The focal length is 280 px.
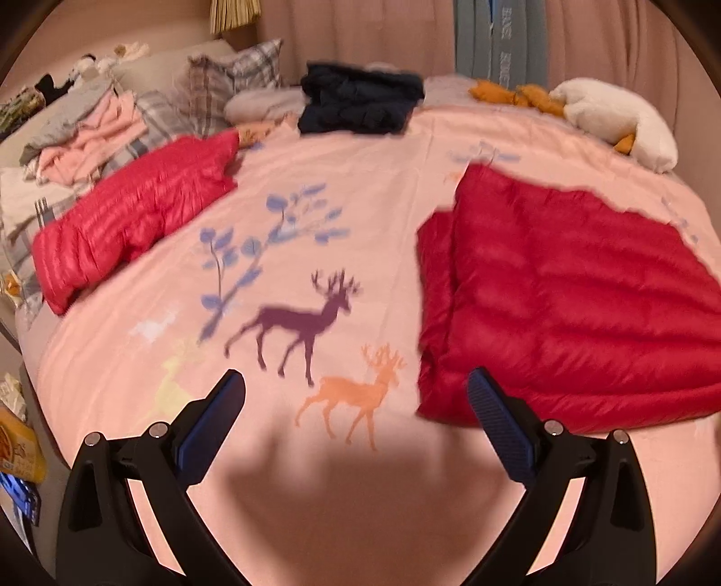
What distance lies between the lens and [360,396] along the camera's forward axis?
0.173 meters

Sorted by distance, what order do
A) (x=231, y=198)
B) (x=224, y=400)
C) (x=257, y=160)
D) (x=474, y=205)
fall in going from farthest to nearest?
(x=257, y=160), (x=231, y=198), (x=474, y=205), (x=224, y=400)

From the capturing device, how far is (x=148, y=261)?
0.308 metres

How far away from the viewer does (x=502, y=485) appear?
11.9cm

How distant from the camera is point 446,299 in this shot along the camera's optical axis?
17.7 cm

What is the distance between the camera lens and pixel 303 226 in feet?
1.062

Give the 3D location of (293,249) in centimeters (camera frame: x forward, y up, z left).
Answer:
(29.2, 4.7, 6.9)

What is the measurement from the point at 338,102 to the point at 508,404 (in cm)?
68.3

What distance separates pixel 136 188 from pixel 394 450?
509 mm

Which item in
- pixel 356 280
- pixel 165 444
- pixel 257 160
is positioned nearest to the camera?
pixel 165 444

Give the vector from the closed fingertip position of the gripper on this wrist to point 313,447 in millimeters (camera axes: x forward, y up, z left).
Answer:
(20, -60, 26)

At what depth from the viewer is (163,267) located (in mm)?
297

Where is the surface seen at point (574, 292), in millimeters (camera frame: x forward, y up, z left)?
(131, 0, -132)

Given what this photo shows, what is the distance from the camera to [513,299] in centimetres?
14.1

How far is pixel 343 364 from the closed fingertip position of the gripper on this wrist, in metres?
0.063

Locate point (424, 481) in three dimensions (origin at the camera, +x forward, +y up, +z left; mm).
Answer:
(130, -108, -39)

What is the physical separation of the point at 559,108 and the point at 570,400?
872mm

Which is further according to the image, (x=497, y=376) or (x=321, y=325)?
(x=321, y=325)

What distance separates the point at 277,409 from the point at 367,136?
586 millimetres

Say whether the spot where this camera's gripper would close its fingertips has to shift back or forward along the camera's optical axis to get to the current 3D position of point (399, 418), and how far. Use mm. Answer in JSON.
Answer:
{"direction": "forward", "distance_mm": 30}

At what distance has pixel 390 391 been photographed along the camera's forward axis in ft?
0.571

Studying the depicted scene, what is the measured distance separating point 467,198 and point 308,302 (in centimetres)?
15.9

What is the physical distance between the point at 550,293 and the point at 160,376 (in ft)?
0.982

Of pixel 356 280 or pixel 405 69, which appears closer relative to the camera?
pixel 356 280

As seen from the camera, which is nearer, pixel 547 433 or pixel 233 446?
pixel 547 433

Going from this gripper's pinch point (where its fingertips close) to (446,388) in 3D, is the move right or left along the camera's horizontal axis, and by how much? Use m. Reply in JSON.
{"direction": "right", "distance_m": 0.049}

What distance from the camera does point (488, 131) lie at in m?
0.516
